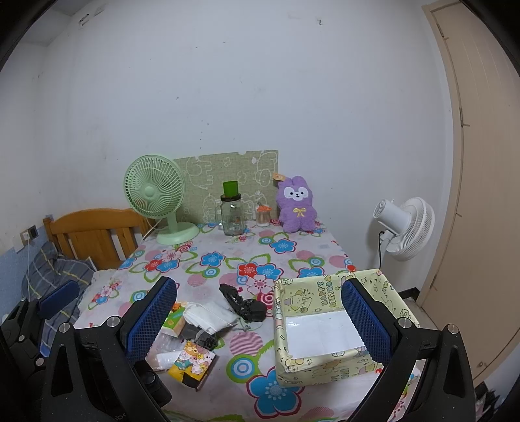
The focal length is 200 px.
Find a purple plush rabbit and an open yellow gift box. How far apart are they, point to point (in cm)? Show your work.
Purple plush rabbit: pixel (296, 205), depth ≈ 69.6 cm
Open yellow gift box: pixel (331, 325), depth ≈ 31.3 cm
Offset in the image plane ≈ 24.6 cm
Depth offset = 69.6 − 31.3 = 38.3 cm
Distance = √(offset in the image plane² + depth offset²) = √(24.6² + 38.3²) = 45.5 cm
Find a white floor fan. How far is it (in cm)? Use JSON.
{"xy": [406, 227], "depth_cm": 65.4}
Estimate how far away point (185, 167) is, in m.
0.75
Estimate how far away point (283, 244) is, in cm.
63.0
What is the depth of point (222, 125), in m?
0.70
